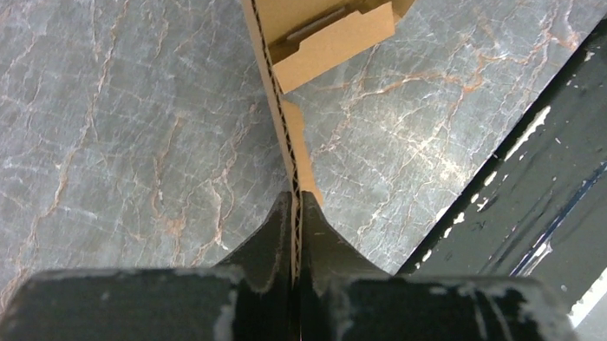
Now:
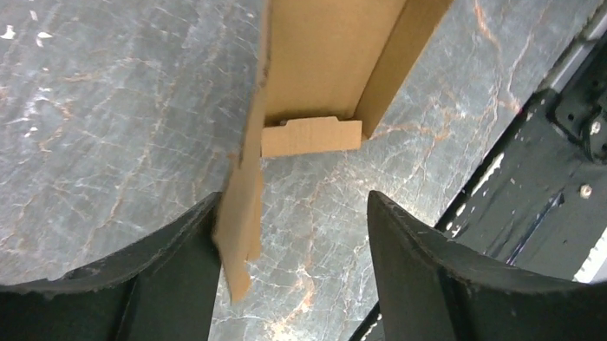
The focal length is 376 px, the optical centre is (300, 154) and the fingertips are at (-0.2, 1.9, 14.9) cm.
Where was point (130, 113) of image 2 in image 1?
[61, 69]
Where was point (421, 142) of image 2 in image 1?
[446, 95]
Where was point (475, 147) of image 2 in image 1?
[515, 99]
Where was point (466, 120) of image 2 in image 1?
[506, 63]
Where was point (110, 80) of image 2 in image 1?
[27, 23]
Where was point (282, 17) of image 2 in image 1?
out of view
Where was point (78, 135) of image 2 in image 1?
out of view
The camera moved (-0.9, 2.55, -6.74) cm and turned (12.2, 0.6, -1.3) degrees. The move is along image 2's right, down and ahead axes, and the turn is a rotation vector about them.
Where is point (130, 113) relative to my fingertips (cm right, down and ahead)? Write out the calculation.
In image 1: (61, 69)
Lens distortion: small
Without the rotation = (61, 69) rotated by (-12.2, -0.6, 1.3) degrees = (63, 145)
Parallax in x = 63 - 130 = -67 px
Pixels from centre = 63 - 300 = -237 px
Depth = (focal length * move right - pixels from centre * move ahead) / parallax = (376 * (-0.9) - (-237) * (-6.74)) / (-67) = (-338.4 - 1597.38) / (-67) = -1935.78 / (-67) = 28.9 cm
Right of the camera = (x - centre x) * depth / focal length = (130 - 300) * 28.9 / 376 = -13.1 cm
Down from the camera = (y - centre y) * depth / focal length = (113 - 154) * 28.9 / 376 = -3.2 cm
Offset = (right, down, depth) - fingertips = (-13.1, -3.2, 28.9) - (-0.2, 1.9, 14.9) = (-12.9, -5.1, 14.0) cm
Would closing now pinch that exact spot? no
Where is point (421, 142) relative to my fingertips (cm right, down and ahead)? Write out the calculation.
In image 1: (446, 95)
Lens distortion: small
Without the rotation = (446, 95) rotated by (-12.2, -0.6, 1.3) degrees = (440, 179)
Parallax in y = 179 - 142 = 37 px
Pixels from centre = 179 - 154 = 25 px
Depth = (focal length * move down - pixels from centre * move ahead) / parallax = (376 * 2.55 - 25 * (-6.74)) / 37 = (958.8 - (-168.5)) / 37 = 1127.3 / 37 = 30.5 cm
Right of the camera = (x - centre x) * depth / focal length = (421 - 300) * 30.5 / 376 = 9.8 cm
Down from the camera = (y - centre y) * depth / focal length = (142 - 154) * 30.5 / 376 = -1.0 cm
Offset = (right, down, depth) - fingertips = (9.8, -1.0, 30.5) - (-0.2, 1.9, 14.9) = (10.0, -2.9, 15.6) cm
Would closing now pinch that exact spot? no
